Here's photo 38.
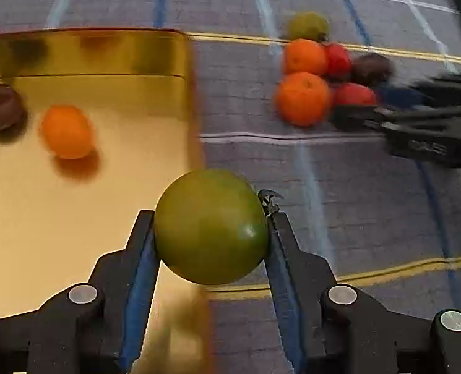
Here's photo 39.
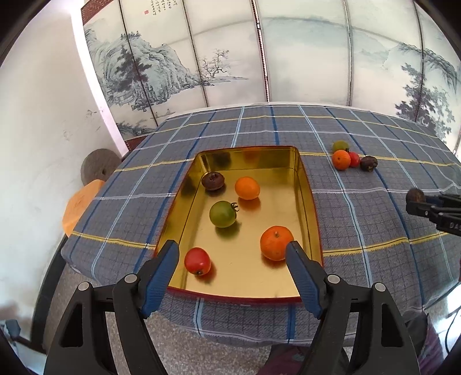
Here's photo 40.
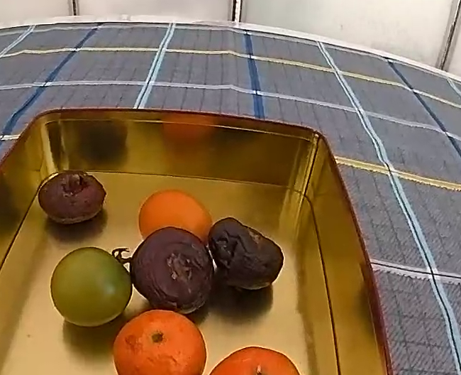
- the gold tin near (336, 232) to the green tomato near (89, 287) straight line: 123 mm
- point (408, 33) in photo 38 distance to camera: 367 mm
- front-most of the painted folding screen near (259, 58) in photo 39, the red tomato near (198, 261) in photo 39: The red tomato
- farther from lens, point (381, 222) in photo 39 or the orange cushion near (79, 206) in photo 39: The orange cushion near (79, 206) in photo 39
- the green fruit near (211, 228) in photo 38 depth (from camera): 112 mm
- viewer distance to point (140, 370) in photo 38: 190 mm
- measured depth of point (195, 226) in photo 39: 256 mm
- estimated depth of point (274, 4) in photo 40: 924 mm
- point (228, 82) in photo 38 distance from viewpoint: 294 mm
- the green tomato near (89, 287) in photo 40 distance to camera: 169 mm
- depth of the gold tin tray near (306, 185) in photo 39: 224 mm
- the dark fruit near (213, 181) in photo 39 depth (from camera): 289 mm
